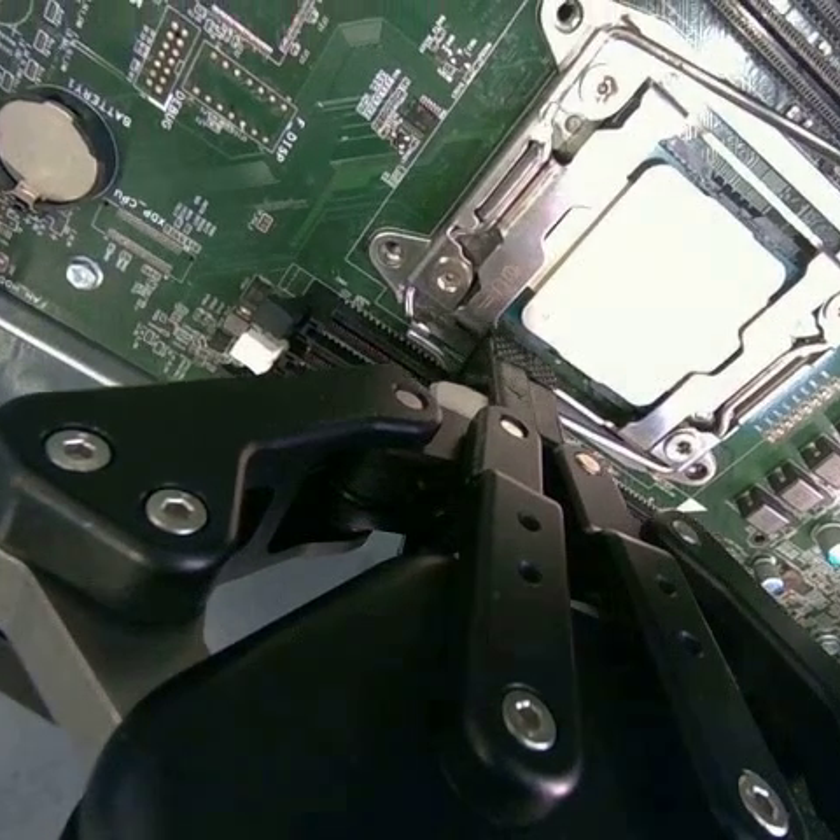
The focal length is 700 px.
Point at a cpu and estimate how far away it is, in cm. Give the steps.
Pixel: (651, 289)
Endpoints: (588, 375), (729, 212)
Apparent size = sqrt((729 - 588)^2 + (375 - 212)^2) = 216 px
True size: about 4.4 cm
Distance = focal length * true size / apparent size = 700 * 4.4 / 216 = 14.3 cm
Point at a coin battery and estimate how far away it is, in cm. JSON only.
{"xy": [48, 146], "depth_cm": 13.6}
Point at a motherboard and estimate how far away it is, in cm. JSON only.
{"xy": [284, 156], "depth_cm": 14.1}
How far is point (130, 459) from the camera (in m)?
0.076
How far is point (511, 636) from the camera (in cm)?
7.3
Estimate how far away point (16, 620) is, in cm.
7.3
